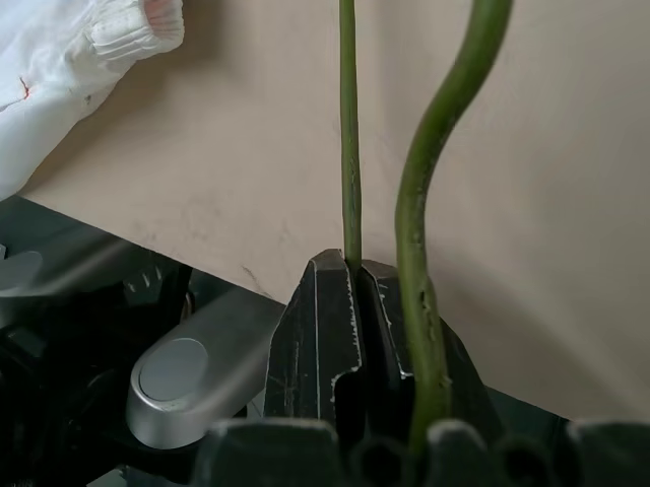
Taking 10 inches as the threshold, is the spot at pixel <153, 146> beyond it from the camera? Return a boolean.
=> false
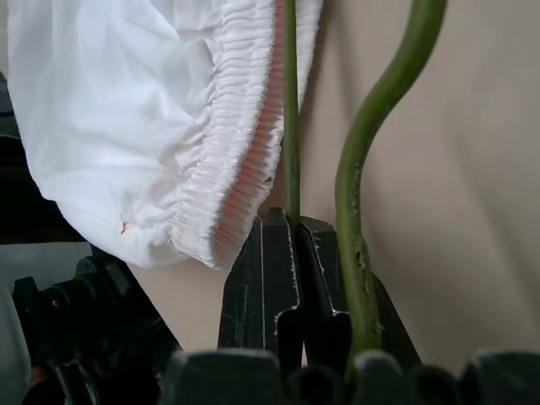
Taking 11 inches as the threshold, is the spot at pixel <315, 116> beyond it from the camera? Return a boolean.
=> false
